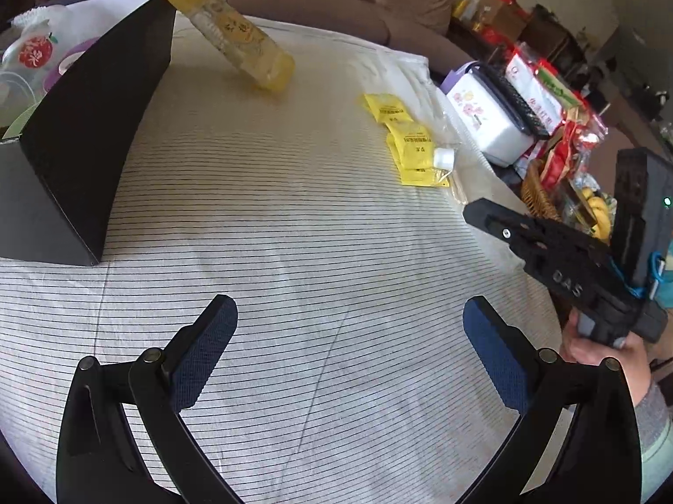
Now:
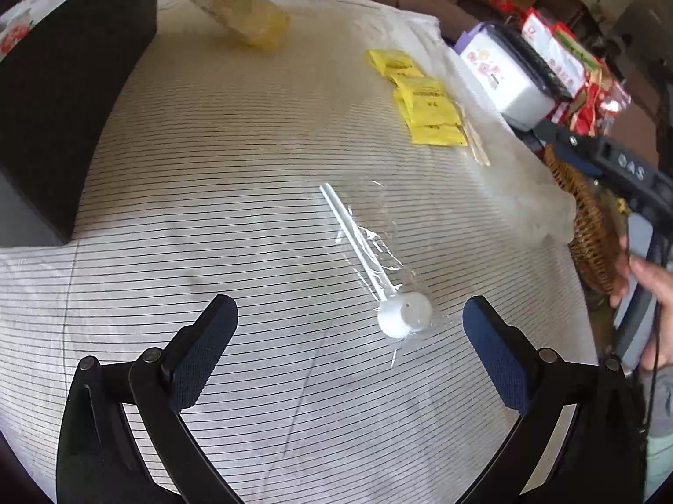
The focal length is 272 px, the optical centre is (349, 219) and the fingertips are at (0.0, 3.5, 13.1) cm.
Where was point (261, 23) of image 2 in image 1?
[270, 67]
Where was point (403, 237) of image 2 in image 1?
[393, 268]
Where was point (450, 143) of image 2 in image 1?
[434, 184]
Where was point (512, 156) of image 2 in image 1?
[490, 192]
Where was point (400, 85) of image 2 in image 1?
[392, 130]
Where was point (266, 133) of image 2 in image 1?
[275, 175]
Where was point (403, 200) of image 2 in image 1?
[392, 236]
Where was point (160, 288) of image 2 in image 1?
[192, 309]
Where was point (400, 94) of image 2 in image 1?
[392, 139]
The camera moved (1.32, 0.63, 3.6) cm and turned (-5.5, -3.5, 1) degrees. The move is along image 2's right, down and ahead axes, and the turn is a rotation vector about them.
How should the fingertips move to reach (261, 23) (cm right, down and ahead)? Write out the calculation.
Match in image 1: (270, 67)
Lens distortion: too large to triangulate
Depth: about 21.3 cm
Right of the camera: about -8.9 cm
Down from the camera: about -19.9 cm
Offset = (right, down, depth) - fingertips = (-8.9, -19.9, 21.3) - (0.0, 3.5, 13.1) = (-8.9, -23.4, 8.2) cm
Would the fingertips close on that exact spot? no
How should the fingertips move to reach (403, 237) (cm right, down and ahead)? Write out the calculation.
Match in image 1: (393, 268)
Lens distortion: small
With the camera's turn undone = (393, 268) rotated by (5.5, 3.5, -1) degrees = (410, 241)
Shift in x = 410 - 403 = 7 px, too small to triangulate
Depth: about 19.4 cm
Right of the camera = (x - centre x) * depth / focal length = (403 - 349) * 19.4 / 272 = 3.9 cm
Down from the camera = (y - centre y) * depth / focal length = (237 - 219) * 19.4 / 272 = 1.3 cm
Offset = (right, down, depth) - fingertips = (3.9, 1.3, 19.4) - (0.0, 3.5, 13.1) = (3.9, -2.2, 6.3) cm
Would the fingertips close on that exact spot? no
